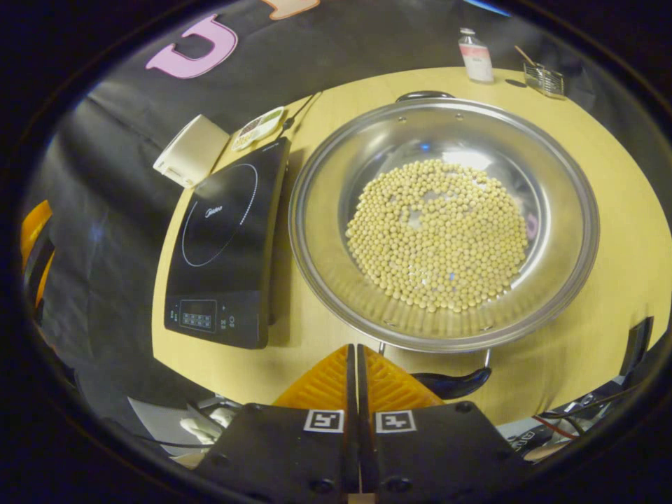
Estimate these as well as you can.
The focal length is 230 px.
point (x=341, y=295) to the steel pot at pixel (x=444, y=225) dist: 133 mm.
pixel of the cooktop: (x=224, y=244)
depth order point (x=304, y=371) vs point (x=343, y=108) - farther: Point (x=343, y=108).
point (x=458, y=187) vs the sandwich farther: Not visible.
